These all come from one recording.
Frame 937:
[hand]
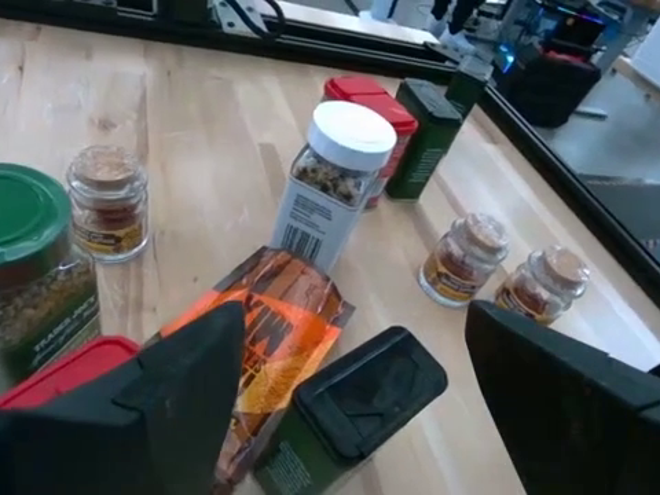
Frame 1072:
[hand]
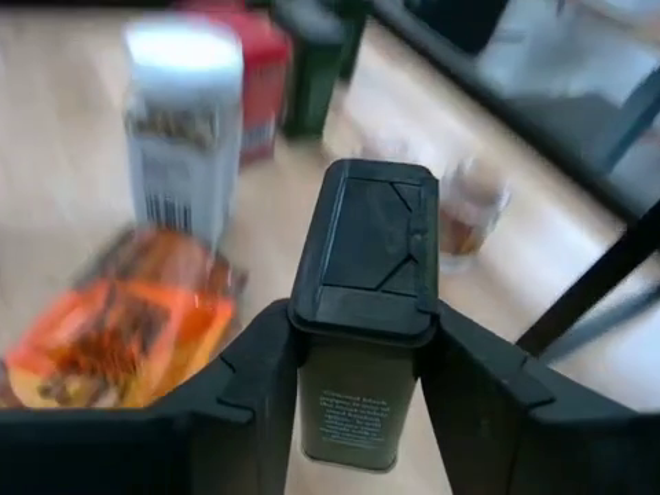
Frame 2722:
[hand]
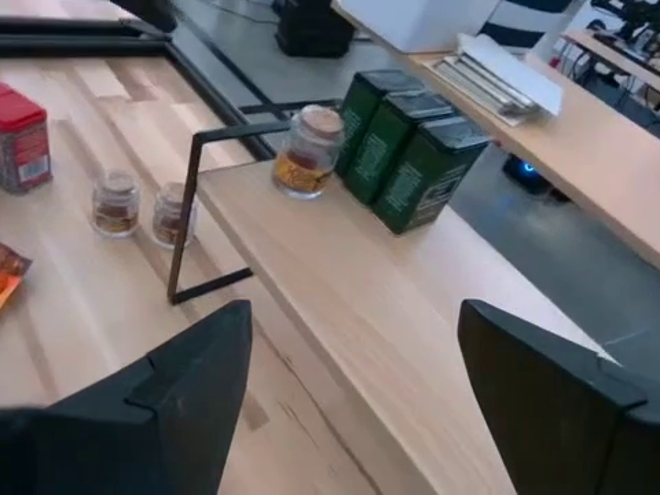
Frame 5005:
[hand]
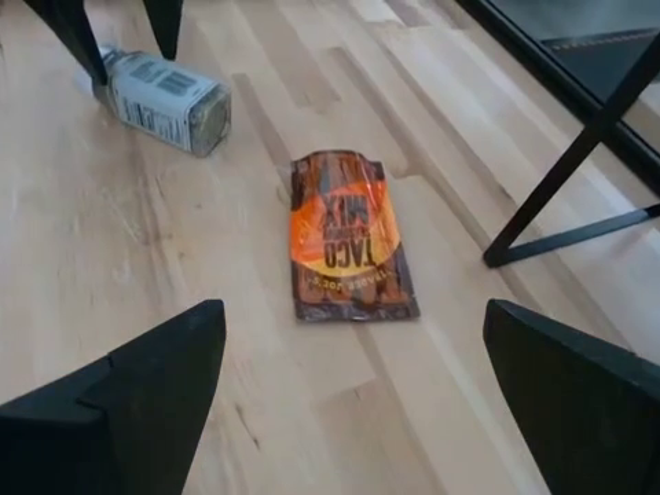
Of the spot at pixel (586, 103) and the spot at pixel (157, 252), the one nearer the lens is the spot at pixel (157, 252).
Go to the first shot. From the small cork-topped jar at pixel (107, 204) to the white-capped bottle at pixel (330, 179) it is 11.5 centimetres.
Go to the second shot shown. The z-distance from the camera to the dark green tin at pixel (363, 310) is 8.8 centimetres.
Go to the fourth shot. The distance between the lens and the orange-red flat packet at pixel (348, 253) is 30.0 centimetres.
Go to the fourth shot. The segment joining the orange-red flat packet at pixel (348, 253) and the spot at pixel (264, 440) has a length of 12.7 centimetres.
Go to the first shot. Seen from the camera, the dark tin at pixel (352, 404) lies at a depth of 15.4 centimetres.
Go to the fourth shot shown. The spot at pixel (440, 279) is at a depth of 31.1 centimetres.
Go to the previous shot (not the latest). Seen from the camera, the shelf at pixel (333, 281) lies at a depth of 28.8 centimetres.
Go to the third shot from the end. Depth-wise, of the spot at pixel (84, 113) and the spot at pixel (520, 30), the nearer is the spot at pixel (84, 113).
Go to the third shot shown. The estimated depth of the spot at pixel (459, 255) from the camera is 35.2 centimetres.
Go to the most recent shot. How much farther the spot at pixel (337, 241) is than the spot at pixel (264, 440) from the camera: 6.9 centimetres.
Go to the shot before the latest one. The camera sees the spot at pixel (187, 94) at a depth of 64.6 centimetres.
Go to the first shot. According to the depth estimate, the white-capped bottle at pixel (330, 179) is 23.0 centimetres from the camera.
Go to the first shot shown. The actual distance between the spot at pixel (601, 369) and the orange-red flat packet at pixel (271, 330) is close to 18.0 centimetres.
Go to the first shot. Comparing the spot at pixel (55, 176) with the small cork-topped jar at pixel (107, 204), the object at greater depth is the spot at pixel (55, 176).
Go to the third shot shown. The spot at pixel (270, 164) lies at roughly 34.7 centimetres from the camera.
